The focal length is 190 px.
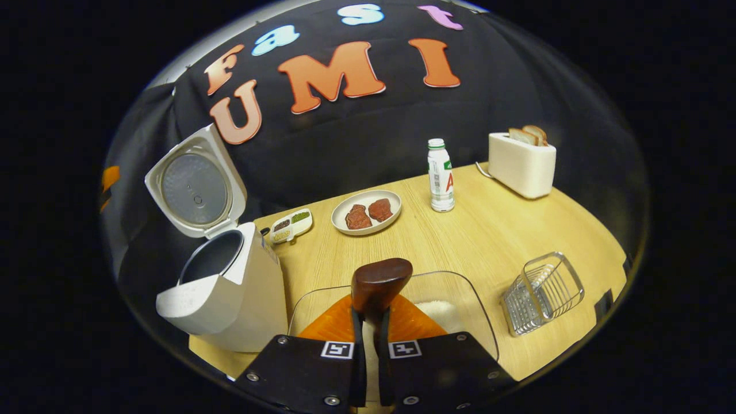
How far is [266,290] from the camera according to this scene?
0.257m

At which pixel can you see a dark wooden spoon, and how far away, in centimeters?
(380, 283), 8.0 centimeters

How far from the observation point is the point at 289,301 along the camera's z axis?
323 millimetres

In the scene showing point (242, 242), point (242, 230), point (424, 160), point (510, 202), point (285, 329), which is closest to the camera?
point (285, 329)

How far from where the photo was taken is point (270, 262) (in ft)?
1.090

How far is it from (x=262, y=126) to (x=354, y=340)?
32.53 inches

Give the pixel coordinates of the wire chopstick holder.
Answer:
(543, 293)

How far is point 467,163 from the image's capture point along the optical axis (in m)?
0.734

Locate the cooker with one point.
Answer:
(230, 299)

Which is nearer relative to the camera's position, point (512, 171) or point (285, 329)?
point (285, 329)

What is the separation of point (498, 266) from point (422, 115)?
640 mm

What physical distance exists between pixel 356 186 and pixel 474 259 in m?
0.610

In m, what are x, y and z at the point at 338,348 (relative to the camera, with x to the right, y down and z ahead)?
(-0.014, 0.071, 0.061)

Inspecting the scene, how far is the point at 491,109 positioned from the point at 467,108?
135 millimetres

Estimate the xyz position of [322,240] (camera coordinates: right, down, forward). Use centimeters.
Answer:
(-13.3, 9.5, 50.1)

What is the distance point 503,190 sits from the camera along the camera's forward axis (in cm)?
45.3

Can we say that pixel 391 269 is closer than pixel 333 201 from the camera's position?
Yes

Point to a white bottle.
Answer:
[441, 175]

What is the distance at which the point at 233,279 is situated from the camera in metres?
0.204

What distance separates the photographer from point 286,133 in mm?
630

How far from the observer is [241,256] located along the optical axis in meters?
0.255

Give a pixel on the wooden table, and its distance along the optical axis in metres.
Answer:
(489,230), 0.344 metres
